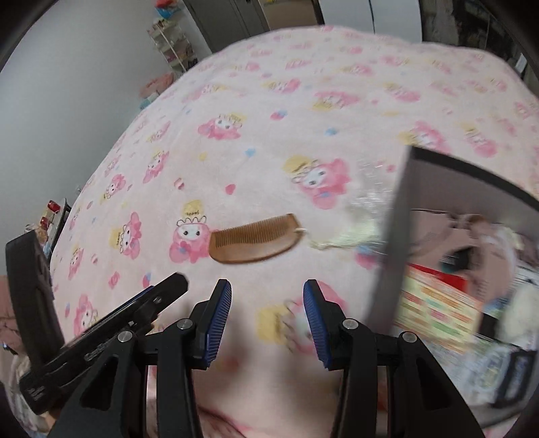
When pixel columns are numbered from the right, which object has the smaller column index, the pale tassel or the brown wooden comb?
Answer:
the pale tassel
Would cropping away the left half of this picture keep the pale tassel in view?
Answer:
yes
Pushing the colourful card pack away from the brown wooden comb: right or left, camera view?
Answer:
right
Suppose a cable pulls the brown wooden comb and the colourful card pack toward the lens at the same speed. Does the brown wooden comb arrive first?
Answer:
no
With y measured upward from the image's bottom edge, is the y of the colourful card pack greater than the y of the pale tassel?
Answer:
no
